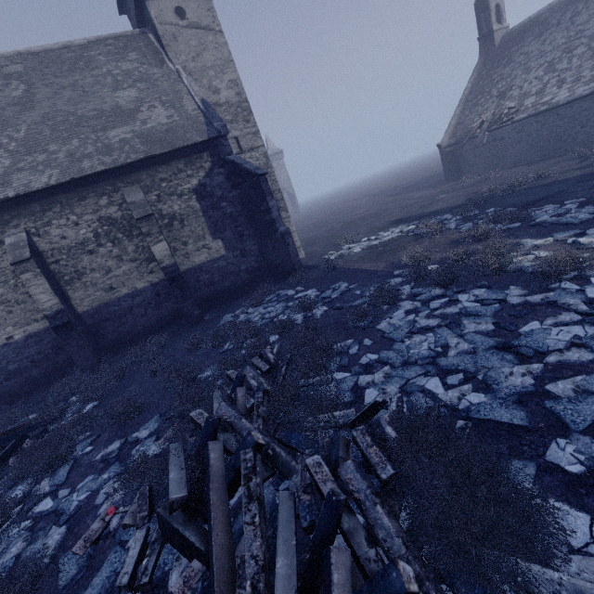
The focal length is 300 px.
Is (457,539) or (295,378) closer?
(457,539)

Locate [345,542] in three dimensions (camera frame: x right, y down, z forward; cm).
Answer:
(46, 231, 280)

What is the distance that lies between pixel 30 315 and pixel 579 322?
1625 cm

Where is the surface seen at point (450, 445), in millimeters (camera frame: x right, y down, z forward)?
(1685, 1634, 3258)

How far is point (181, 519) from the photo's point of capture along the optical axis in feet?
11.9

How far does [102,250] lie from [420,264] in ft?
39.9

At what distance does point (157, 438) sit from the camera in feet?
19.3

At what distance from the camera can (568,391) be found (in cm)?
356

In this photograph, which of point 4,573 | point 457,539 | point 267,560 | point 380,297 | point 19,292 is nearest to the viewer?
point 457,539

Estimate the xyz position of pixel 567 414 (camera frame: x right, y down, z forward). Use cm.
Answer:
(302, 131, 332)

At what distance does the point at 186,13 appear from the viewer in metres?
13.9

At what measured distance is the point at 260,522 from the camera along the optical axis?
312cm

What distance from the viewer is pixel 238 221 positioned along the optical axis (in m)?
14.0

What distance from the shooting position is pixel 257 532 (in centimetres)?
303

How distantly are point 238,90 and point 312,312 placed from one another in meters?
13.2

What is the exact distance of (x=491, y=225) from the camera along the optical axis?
1030cm

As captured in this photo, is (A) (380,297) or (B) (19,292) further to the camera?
(B) (19,292)

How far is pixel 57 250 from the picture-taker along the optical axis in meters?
11.5

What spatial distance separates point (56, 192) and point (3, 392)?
8.00 metres

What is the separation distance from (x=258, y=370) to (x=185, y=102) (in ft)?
43.2

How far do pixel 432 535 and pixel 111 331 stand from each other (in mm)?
13578

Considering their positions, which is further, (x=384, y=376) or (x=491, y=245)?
(x=491, y=245)

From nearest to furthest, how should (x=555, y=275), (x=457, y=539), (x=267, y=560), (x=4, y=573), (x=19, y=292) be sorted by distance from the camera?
(x=457, y=539), (x=267, y=560), (x=4, y=573), (x=555, y=275), (x=19, y=292)
